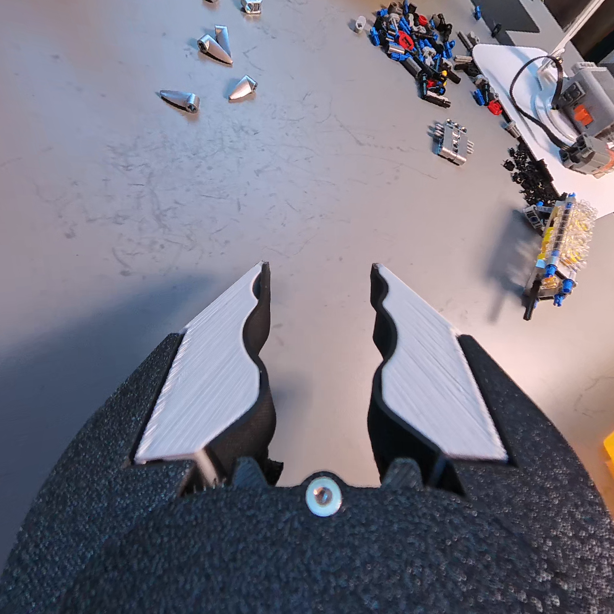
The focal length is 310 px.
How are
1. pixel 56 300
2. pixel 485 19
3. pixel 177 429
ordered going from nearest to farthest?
pixel 177 429 < pixel 56 300 < pixel 485 19

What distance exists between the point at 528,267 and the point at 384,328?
216 mm

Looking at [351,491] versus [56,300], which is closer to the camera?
[351,491]

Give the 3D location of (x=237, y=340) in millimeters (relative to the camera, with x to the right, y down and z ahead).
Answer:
(-20, 10, 92)

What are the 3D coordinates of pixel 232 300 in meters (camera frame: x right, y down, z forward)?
(-0.026, -0.002, 0.109)

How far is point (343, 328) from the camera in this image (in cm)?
18.1

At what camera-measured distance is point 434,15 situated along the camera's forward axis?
1.005 ft

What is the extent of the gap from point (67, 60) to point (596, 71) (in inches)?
18.27

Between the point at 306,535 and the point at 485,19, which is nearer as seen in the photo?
the point at 306,535

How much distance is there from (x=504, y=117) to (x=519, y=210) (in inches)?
4.55

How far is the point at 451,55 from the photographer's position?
0.300 metres

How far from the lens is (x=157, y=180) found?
0.574 feet

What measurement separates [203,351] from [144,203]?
120 mm

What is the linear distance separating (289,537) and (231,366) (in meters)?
0.044

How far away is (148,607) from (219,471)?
25 millimetres

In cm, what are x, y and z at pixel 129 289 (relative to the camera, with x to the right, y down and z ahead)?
(-8.6, -0.9, 15.4)

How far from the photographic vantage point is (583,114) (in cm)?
29.9

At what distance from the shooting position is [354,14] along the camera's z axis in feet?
0.910

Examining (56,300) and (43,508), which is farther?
(56,300)

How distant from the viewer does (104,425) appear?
70 millimetres

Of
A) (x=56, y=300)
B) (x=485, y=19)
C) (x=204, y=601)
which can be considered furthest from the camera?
(x=485, y=19)

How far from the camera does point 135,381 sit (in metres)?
0.080

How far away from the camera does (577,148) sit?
11.35 inches
